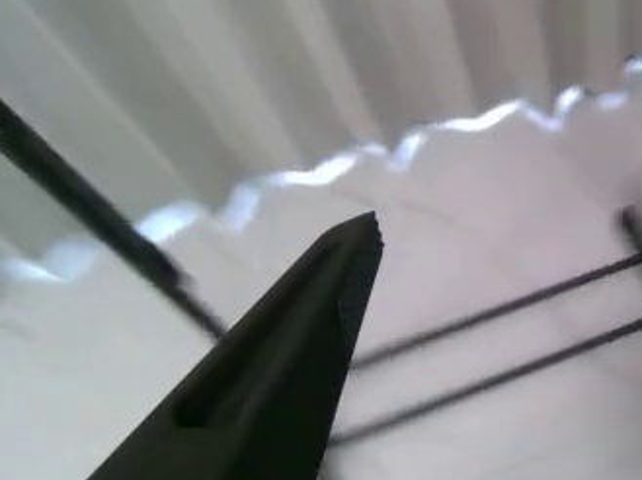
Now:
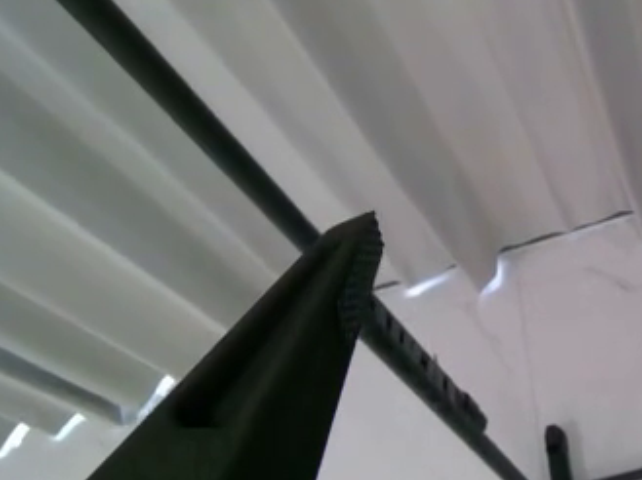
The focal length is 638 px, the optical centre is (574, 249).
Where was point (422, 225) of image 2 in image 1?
[152, 145]
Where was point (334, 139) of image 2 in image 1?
[31, 43]
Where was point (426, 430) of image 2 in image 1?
[165, 345]
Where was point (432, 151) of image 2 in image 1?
[152, 62]
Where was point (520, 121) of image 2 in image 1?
[246, 36]
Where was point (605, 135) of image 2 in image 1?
[337, 53]
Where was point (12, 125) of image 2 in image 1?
out of view
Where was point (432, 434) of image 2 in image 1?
[171, 347]
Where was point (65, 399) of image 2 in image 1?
out of view
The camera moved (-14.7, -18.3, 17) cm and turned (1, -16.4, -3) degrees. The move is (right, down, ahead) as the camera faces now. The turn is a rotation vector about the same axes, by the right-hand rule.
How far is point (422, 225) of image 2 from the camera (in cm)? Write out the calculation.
Match in image 1: (152, 145)
Lens distortion: too large to triangulate
Depth ≈ 139.5 cm
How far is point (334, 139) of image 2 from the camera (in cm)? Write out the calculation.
Match in image 1: (31, 43)
Lens distortion: too large to triangulate
Depth ≈ 118.9 cm
